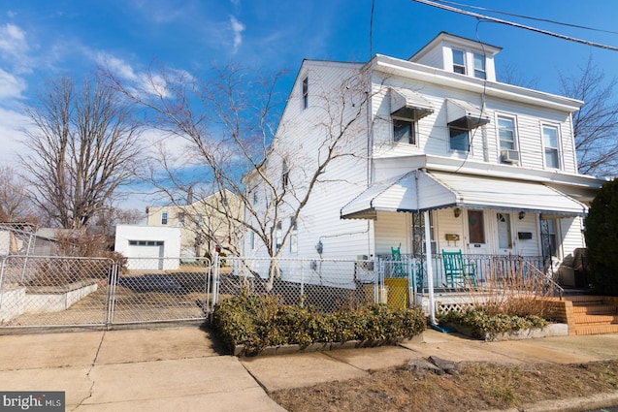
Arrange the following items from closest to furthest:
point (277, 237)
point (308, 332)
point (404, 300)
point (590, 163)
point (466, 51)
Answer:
point (308, 332), point (404, 300), point (466, 51), point (277, 237), point (590, 163)

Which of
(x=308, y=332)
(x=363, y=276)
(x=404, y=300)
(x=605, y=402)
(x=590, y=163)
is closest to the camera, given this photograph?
(x=605, y=402)

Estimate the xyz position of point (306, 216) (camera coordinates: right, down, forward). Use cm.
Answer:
(-12, 43, 1586)

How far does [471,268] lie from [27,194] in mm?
27383

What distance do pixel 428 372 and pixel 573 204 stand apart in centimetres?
905

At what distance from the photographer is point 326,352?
6.60 m

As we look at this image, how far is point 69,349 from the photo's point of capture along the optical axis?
607cm

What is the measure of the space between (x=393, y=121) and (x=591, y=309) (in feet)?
24.5

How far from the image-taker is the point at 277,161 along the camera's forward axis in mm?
17717

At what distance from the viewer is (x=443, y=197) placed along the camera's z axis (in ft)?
30.6

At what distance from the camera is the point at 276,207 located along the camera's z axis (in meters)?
11.0

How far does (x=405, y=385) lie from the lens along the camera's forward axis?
480 cm

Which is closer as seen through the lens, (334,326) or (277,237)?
(334,326)

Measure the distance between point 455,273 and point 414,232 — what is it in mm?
1642

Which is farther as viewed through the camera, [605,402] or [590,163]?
[590,163]

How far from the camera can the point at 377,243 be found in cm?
1122

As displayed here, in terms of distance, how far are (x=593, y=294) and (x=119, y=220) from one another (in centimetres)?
4569

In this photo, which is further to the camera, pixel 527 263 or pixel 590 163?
pixel 590 163

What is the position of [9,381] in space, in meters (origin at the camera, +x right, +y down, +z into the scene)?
(-3.57, 2.09, 4.66)

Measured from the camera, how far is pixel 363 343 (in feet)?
22.8

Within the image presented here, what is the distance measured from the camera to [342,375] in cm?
530

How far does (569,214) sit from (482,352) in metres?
6.87

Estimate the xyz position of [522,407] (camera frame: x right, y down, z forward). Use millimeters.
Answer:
(2354, 2225, 4315)
